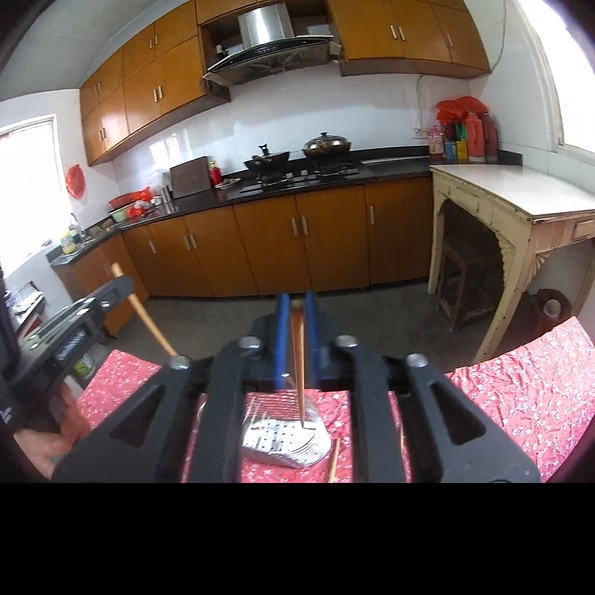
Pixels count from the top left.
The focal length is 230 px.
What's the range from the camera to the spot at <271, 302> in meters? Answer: 1.55 meters
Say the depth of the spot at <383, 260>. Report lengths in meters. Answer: 1.33 meters
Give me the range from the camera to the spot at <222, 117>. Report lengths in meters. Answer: 1.59 meters
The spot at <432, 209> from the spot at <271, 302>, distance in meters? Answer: 1.20 meters
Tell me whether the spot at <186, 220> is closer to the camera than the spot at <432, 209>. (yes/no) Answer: no
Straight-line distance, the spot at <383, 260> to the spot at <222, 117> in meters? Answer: 1.62 meters
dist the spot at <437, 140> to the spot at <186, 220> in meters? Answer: 1.87 meters
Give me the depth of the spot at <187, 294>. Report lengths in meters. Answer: 1.69 meters
